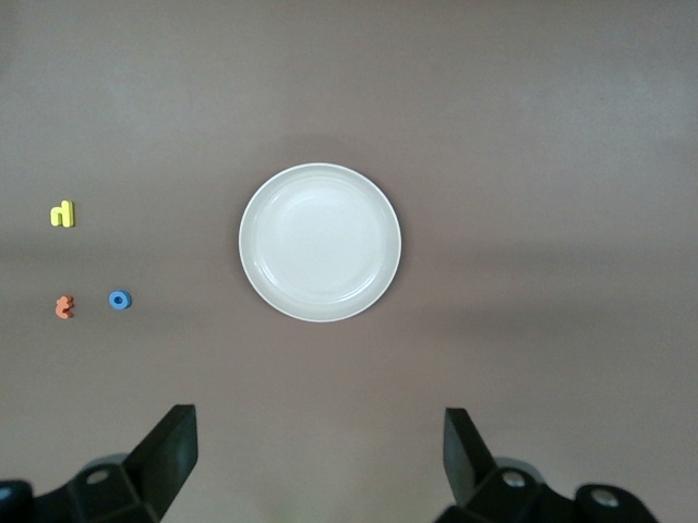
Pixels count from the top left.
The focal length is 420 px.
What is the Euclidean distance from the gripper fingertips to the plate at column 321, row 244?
It measures 0.386 m.
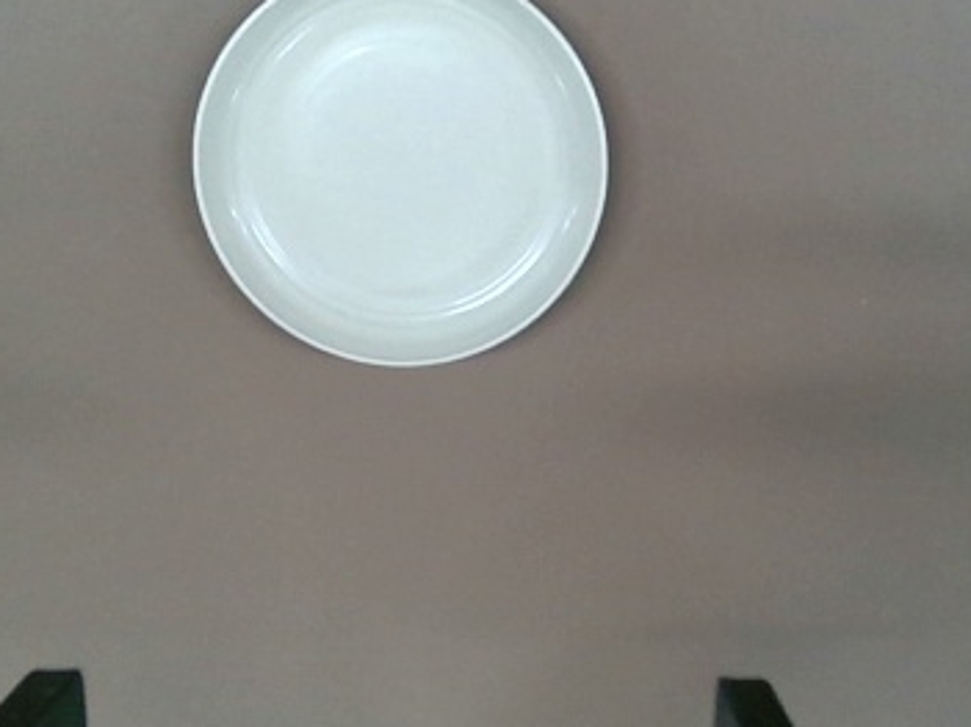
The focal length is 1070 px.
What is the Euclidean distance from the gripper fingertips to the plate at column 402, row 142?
It measures 0.396 m.
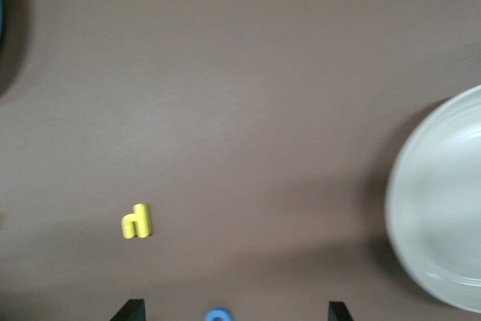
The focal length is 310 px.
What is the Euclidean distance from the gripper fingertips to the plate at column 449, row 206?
It measures 0.221 m.
